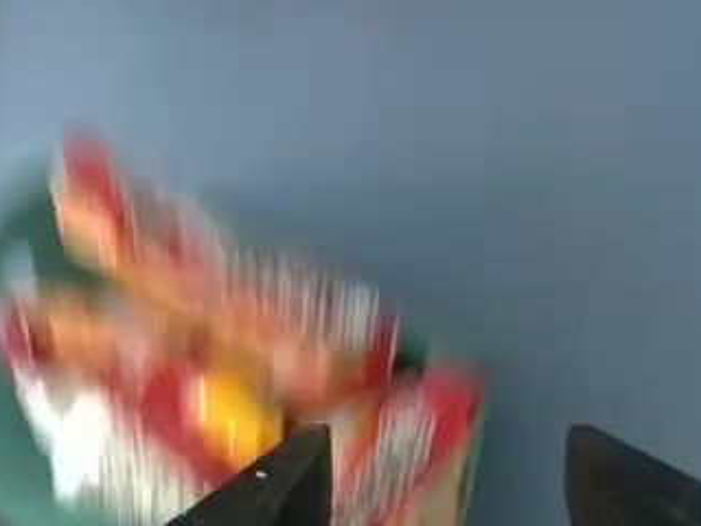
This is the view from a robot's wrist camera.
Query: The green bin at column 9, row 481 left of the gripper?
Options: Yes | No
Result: Yes
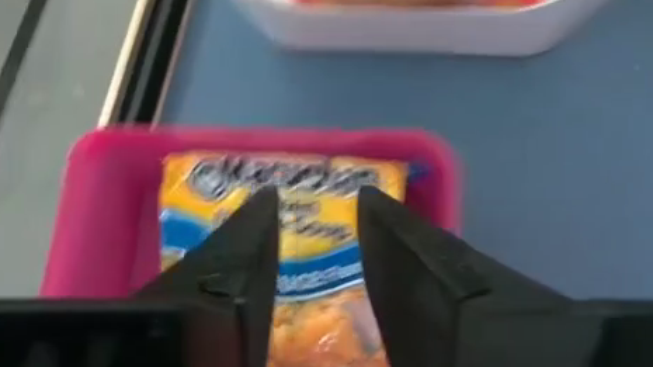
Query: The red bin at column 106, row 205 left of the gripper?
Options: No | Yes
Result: Yes
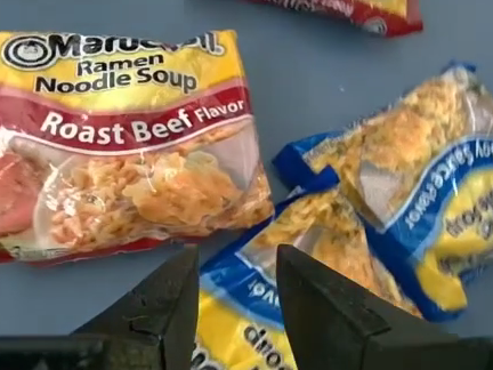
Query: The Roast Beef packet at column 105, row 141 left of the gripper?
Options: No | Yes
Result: Yes
